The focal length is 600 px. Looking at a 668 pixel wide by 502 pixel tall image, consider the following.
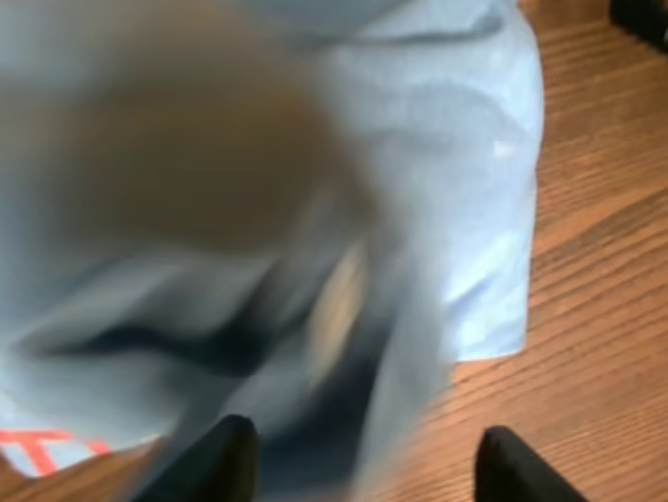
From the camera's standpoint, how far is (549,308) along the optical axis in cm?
26.3

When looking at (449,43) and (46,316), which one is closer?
(449,43)

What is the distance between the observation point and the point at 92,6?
188mm

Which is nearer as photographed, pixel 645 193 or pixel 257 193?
pixel 257 193

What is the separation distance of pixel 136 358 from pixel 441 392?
0.135 meters

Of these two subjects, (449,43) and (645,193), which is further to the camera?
(645,193)

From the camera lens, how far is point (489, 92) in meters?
0.191

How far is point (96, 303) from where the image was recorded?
21.7 centimetres

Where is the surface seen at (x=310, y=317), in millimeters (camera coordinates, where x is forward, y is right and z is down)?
(219, -8, 24)

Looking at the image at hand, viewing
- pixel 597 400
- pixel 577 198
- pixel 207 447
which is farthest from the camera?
pixel 597 400

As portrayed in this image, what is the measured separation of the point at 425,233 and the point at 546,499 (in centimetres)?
14.8

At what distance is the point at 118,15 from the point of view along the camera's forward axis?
0.190 m

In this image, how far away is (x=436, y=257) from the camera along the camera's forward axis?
0.703 ft

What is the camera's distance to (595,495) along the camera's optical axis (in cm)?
31.4

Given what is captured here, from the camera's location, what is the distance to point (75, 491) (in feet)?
0.902

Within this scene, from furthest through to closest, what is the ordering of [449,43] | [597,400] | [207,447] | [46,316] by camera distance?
1. [597,400]
2. [46,316]
3. [449,43]
4. [207,447]

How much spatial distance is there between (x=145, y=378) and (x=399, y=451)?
0.420 ft

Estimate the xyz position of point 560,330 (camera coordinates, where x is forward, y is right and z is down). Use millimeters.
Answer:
(268, 105, 37)

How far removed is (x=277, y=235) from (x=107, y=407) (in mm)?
91

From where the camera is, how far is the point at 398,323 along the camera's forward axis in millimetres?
222

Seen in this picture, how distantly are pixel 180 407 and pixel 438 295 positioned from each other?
0.346 ft

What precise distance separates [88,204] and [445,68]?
12.7 cm

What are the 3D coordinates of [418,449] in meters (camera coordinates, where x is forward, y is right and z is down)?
(0.288, 0.041, 0.096)
